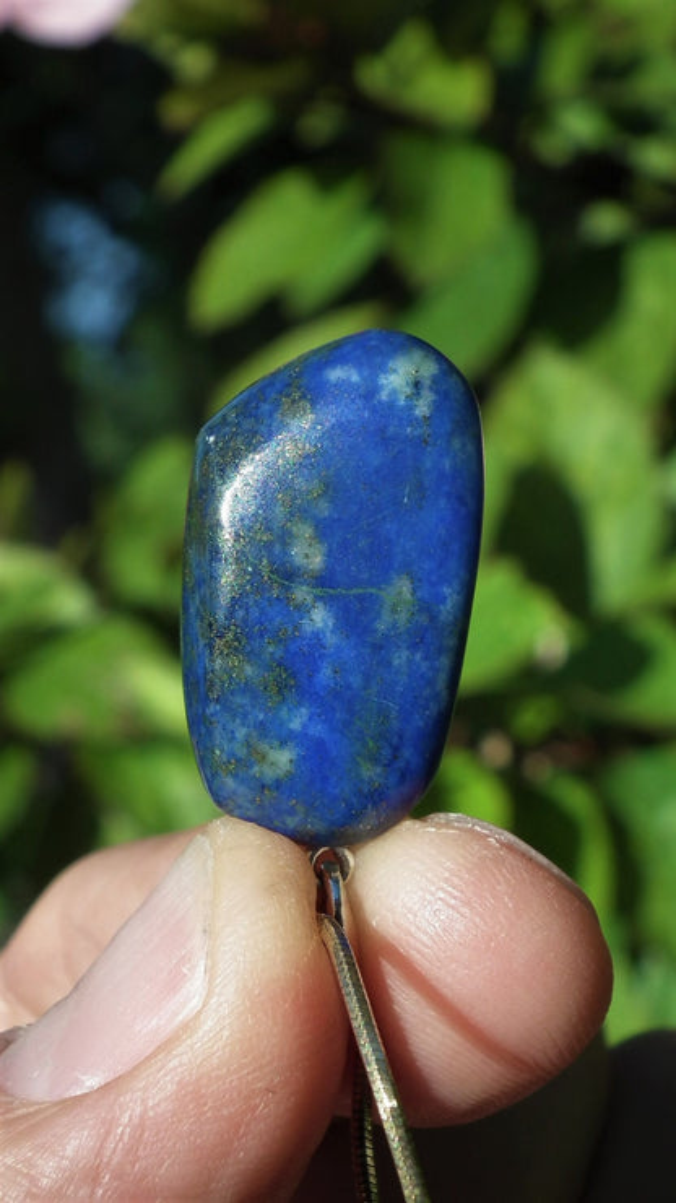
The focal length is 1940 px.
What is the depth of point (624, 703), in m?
0.14
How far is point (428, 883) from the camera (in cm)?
10.1
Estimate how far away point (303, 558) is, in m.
0.10
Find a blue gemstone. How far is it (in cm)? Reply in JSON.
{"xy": [333, 584], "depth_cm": 9.8}
